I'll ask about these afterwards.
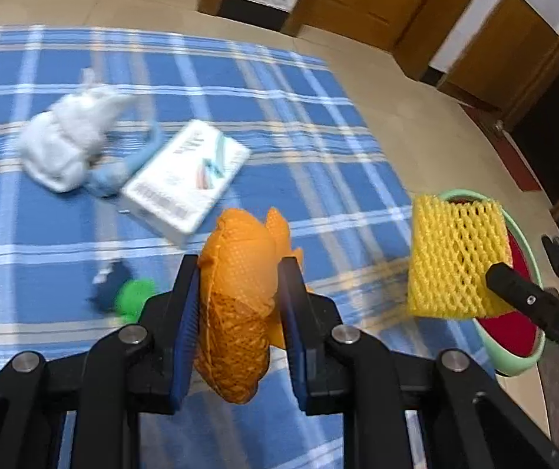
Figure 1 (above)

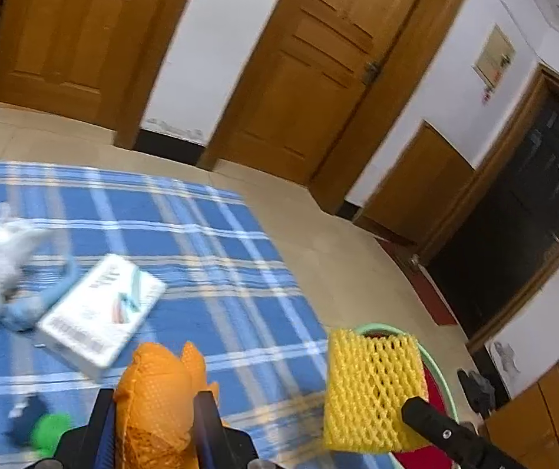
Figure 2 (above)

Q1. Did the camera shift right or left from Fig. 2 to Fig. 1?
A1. left

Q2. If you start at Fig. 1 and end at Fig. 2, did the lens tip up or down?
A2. up

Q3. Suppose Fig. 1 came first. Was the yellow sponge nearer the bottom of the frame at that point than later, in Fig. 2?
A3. no

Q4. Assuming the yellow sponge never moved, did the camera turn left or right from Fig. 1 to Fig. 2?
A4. right

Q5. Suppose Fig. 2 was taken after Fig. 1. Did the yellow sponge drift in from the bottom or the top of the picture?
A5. the top

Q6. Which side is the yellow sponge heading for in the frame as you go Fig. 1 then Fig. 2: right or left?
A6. left

